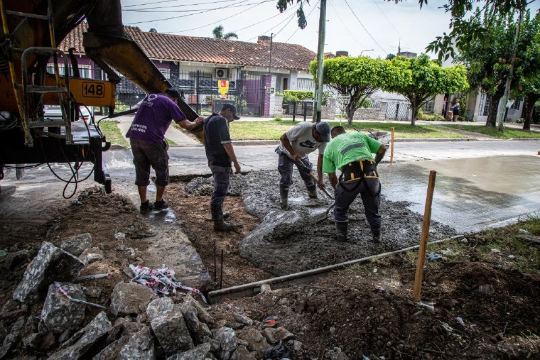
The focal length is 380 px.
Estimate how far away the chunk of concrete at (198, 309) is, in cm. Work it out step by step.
Opposite edges: (186, 296), (214, 323)
Real size ≈ 28.3 cm
Apparent size = √((214 − 186)² + (323 − 296)²) = 39 px
Distance from the camera = focal length × real size ÷ apparent size = 380 × 28.3 ÷ 39 = 275.7 cm
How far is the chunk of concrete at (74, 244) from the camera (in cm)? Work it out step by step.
Opposite edges: (60, 244), (91, 244)
Real size ≈ 27.8 cm
Apparent size = 91 − 60 = 31 px
Distance from the camera = focal length × real size ÷ apparent size = 380 × 27.8 ÷ 31 = 340.8 cm
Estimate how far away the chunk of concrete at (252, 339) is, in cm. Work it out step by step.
Opposite edges: (243, 328), (264, 350)
Real size ≈ 21.4 cm
Apparent size = √((264 − 243)² + (350 − 328)²) = 30 px
Distance from the camera = focal length × real size ÷ apparent size = 380 × 21.4 ÷ 30 = 271.1 cm
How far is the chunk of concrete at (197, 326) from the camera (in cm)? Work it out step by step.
Opposite edges: (184, 303), (202, 342)
Real size ≈ 28.7 cm
Apparent size = √((202 − 184)² + (342 − 303)²) = 43 px
Distance from the camera = focal length × real size ÷ apparent size = 380 × 28.7 ÷ 43 = 253.6 cm
